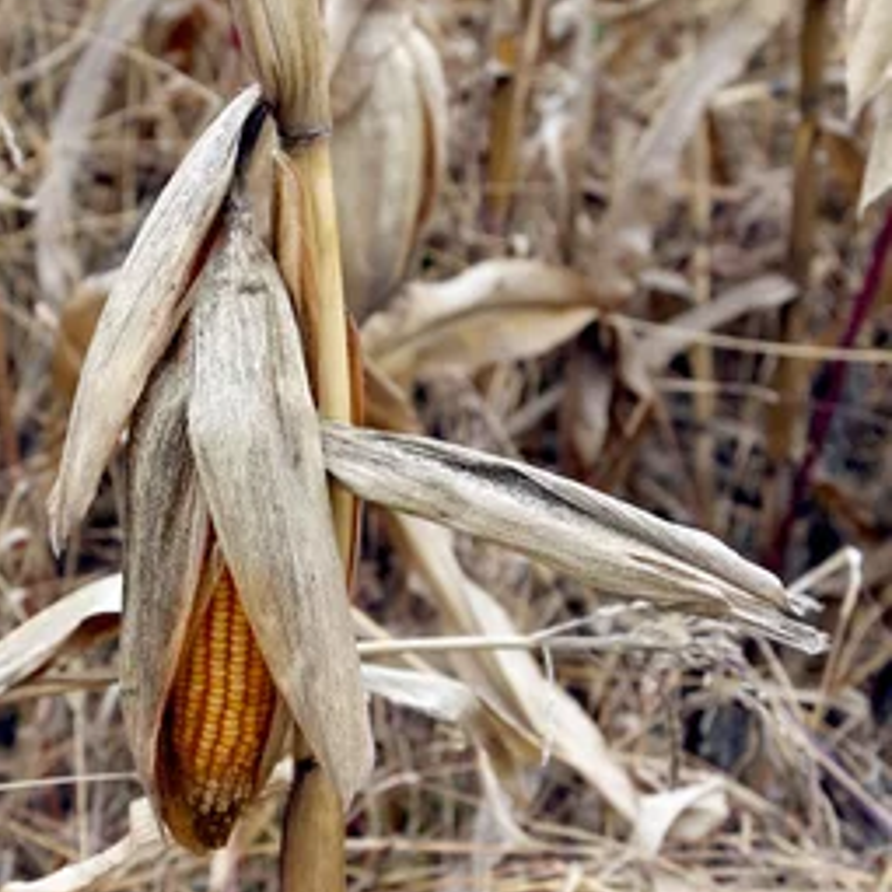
teleop here, will the dried corn husk at column 232, row 564 fit between the pads at 4 cm open? Yes or no?
no
What's the distance from my viewpoint to the papery husk at column 274, row 494?
The papery husk at column 274, row 494 sits about 98.1 cm away.
How far does the camera sit from the dried corn husk at column 232, row 564?
Close to 98.2 cm.
